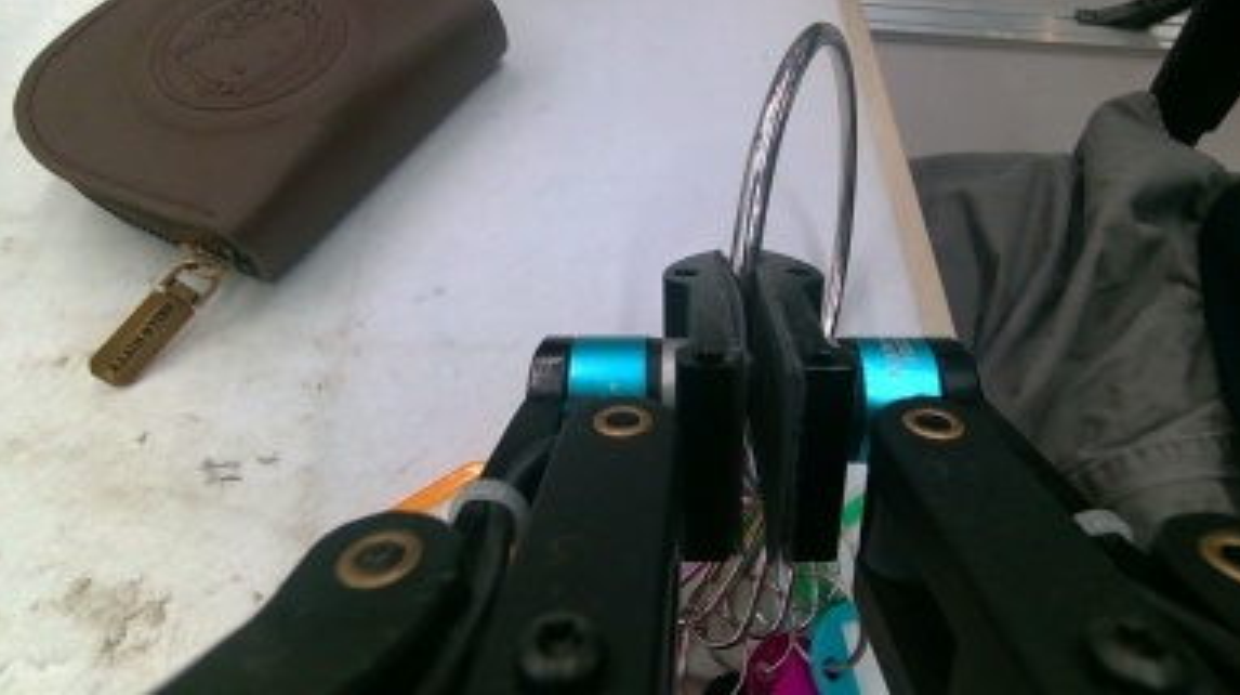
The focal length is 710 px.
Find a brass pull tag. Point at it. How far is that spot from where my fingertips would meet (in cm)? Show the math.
Where the fingertips would meet: pixel (735, 351), depth ≈ 11.4 cm
Brass pull tag: pixel (147, 329), depth ≈ 16.0 cm
Forward = object depth - fingertip depth = 16.0 - 11.4 = 4.6 cm
Right of the fingertips ≈ -13.1 cm
Down from the fingertips ≈ -0.2 cm
Straight-line distance = √(forward² + right² + down²) = √(4.6² + (-13.1)² + (-0.2)²) = 13.9 cm
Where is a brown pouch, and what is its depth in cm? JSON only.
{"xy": [241, 89], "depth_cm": 17.2}
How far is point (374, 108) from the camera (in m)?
0.177
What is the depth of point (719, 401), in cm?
8.6
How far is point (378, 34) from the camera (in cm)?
18.3
